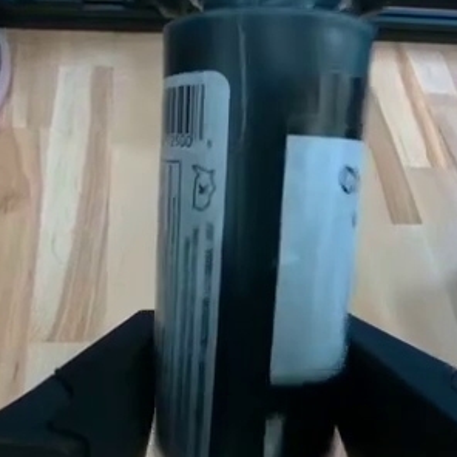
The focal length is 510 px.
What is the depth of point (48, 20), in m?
0.423
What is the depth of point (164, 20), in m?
0.432
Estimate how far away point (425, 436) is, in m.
0.066
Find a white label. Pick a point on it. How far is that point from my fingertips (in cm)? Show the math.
Where the fingertips would meet: at (249, 337), depth ≈ 10.9 cm
White label: at (321, 182), depth ≈ 7.6 cm
Ahead = object depth - fingertip depth = 7.6 - 10.9 = -3.3 cm
Right of the fingertips ≈ 0.8 cm
Down from the fingertips ≈ -2.9 cm
Total distance = sqrt(ahead^2 + right^2 + down^2) = sqrt((-3.3)^2 + 0.8^2 + (-2.9)^2) = 4.5 cm
